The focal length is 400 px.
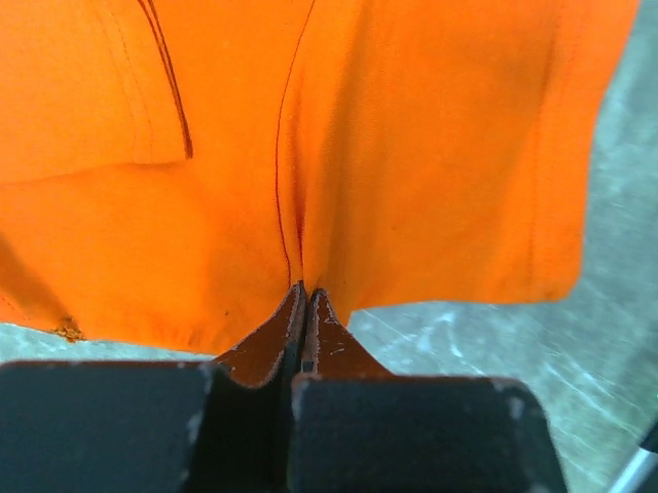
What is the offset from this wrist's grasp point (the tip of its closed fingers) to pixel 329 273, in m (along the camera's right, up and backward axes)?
(0.007, 0.008, -0.015)

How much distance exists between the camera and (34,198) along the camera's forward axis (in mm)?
166

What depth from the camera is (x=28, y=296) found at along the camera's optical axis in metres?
0.178

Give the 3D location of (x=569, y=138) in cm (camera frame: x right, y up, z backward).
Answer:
(9.2, 4.2, -15.1)

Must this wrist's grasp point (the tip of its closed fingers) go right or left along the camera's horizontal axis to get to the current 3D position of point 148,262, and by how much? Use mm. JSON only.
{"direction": "left", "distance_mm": 72}

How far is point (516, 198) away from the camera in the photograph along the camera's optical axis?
161mm

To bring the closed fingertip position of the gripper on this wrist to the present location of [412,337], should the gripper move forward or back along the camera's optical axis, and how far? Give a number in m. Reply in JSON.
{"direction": "forward", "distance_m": 0.039}

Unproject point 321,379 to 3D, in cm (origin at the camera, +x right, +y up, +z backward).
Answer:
(-0.1, -1.1, -3.4)

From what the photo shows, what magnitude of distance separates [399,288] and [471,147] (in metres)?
0.065

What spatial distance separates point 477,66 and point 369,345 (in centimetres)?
12.6

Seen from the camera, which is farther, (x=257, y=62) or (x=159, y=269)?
(x=159, y=269)

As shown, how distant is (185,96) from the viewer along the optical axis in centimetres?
15.3

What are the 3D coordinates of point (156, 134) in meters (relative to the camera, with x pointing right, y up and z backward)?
(-0.067, 0.045, -0.156)

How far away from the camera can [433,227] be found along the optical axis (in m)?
0.164

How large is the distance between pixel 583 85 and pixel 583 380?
0.134m

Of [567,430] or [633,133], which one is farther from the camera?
[567,430]

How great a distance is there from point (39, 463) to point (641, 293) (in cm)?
21.6

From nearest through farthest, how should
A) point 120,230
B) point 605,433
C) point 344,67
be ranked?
point 344,67
point 120,230
point 605,433

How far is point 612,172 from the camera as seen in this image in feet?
0.520

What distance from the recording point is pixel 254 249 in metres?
0.173

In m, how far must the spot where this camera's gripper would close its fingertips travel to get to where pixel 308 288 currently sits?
0.013

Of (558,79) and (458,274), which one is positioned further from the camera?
(458,274)

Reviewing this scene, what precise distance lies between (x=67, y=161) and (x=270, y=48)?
93 millimetres

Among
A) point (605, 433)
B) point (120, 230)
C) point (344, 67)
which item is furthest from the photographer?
point (605, 433)

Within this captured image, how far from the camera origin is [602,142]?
155 millimetres

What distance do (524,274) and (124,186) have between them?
0.172 m

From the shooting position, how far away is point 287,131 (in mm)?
155
